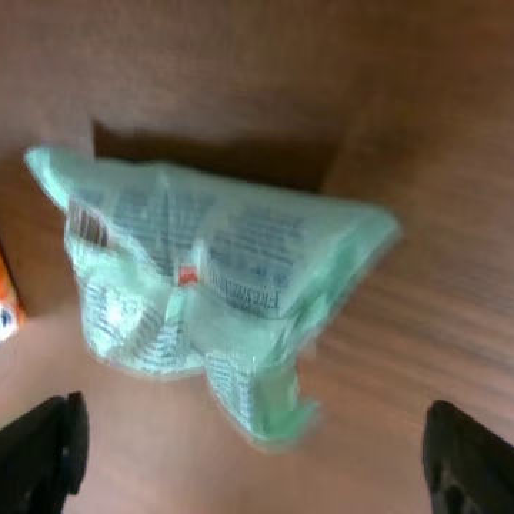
1. Tell me the gap between the fingertips and the green packet at (220, 261). Round it.
4 cm.
